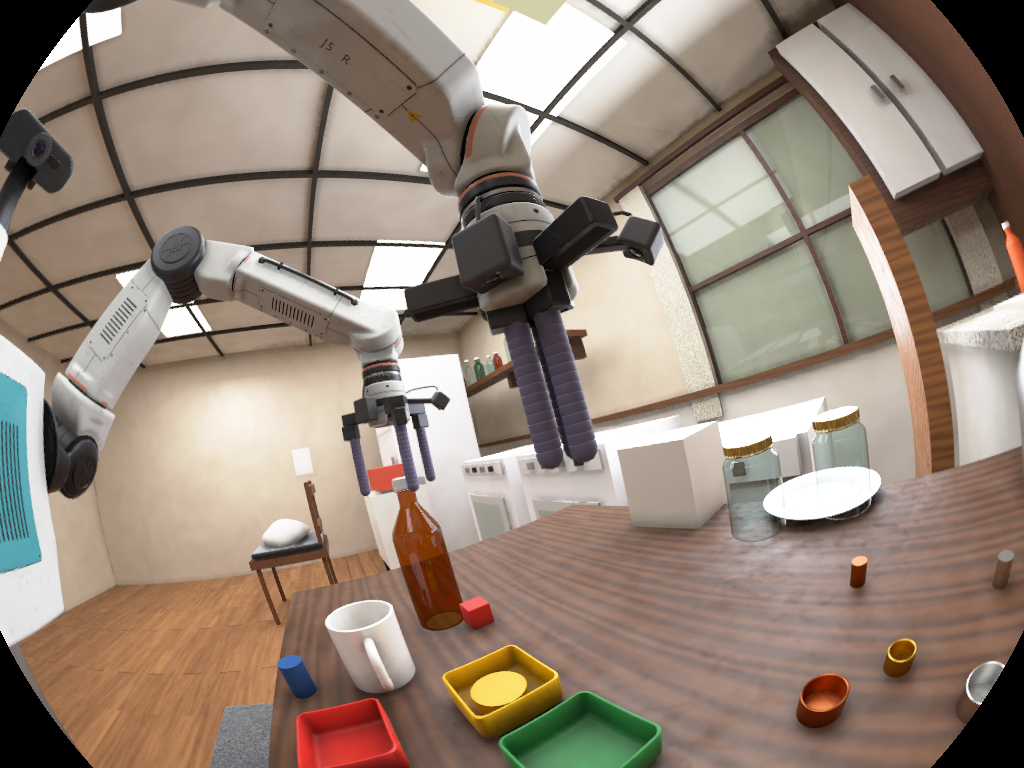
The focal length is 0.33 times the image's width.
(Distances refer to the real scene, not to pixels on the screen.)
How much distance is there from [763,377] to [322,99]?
8.608ft

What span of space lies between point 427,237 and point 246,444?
3083mm

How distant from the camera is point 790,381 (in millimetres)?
1411

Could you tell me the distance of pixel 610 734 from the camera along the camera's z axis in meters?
0.162

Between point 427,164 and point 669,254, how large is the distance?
212.6cm

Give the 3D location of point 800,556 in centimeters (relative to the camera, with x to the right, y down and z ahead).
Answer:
(38.5, 23.0, 30.0)

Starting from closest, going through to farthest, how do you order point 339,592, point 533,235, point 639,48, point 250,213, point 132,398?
1. point 533,235
2. point 339,592
3. point 639,48
4. point 250,213
5. point 132,398

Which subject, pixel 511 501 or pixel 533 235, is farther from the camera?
pixel 511 501

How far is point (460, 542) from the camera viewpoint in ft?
9.155

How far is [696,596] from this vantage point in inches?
13.16

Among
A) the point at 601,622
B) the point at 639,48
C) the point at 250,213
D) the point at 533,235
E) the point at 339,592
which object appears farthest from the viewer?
the point at 250,213

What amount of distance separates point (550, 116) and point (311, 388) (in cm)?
374.0

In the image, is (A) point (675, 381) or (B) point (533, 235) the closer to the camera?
(B) point (533, 235)

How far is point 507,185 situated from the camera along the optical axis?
202mm

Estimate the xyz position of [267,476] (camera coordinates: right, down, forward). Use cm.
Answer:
(-279.5, 105.7, 312.5)

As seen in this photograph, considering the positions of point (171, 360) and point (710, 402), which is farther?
point (171, 360)

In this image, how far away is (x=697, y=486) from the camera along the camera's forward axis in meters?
0.566

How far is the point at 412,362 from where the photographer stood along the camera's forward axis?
2993 mm

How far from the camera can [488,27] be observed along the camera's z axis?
88.2cm

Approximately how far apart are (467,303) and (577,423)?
0.343 ft

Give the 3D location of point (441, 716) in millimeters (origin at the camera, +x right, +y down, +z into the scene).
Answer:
(-69, 327, 218)

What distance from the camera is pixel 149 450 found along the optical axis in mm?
2326

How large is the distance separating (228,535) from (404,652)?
414.6 cm
